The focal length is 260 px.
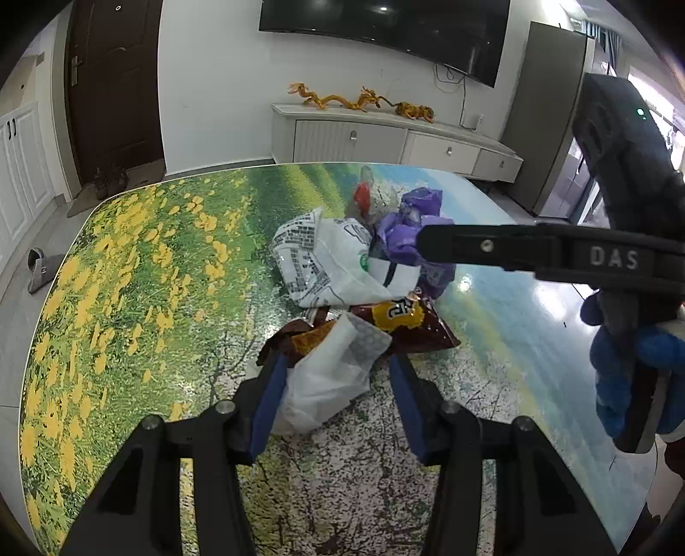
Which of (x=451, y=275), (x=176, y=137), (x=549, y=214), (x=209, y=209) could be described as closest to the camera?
(x=451, y=275)

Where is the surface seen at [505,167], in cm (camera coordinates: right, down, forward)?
(123.5, -90.3, 151.1)

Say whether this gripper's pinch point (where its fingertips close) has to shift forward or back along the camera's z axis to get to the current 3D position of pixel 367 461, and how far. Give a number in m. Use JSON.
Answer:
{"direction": "back", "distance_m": 0.022}

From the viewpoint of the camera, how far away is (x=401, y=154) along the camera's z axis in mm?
1229

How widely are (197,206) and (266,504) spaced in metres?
0.263

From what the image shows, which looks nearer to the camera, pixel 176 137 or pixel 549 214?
pixel 176 137

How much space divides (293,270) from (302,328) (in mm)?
46

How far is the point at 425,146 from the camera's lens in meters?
1.233

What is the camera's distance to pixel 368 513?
89 mm

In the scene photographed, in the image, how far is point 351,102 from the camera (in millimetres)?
1167

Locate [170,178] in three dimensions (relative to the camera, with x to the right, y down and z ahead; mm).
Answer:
(-912, -594, 1113)

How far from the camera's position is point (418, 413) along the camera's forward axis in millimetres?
74

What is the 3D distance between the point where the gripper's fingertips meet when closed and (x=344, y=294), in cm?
3.2

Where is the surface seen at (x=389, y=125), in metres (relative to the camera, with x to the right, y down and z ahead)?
(0.241, -0.785, 1.075)

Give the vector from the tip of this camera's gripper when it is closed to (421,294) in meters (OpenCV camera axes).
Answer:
(0.046, -0.032, 0.010)

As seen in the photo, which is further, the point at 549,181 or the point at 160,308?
the point at 549,181

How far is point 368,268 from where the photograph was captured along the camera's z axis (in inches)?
5.56

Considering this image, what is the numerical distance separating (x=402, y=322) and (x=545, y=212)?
7.440 feet

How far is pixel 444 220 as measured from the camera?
0.171 meters

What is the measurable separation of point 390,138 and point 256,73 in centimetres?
75.4

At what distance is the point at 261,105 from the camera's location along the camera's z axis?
104.0 cm

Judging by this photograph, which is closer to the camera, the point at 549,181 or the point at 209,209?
the point at 209,209

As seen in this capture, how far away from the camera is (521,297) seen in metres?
0.206

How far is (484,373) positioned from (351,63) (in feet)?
4.901

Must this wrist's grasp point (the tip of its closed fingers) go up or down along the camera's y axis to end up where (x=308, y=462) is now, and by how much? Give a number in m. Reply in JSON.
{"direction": "down", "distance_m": 0.048}

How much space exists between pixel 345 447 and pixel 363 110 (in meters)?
1.395

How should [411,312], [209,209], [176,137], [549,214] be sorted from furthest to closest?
1. [549,214]
2. [176,137]
3. [209,209]
4. [411,312]
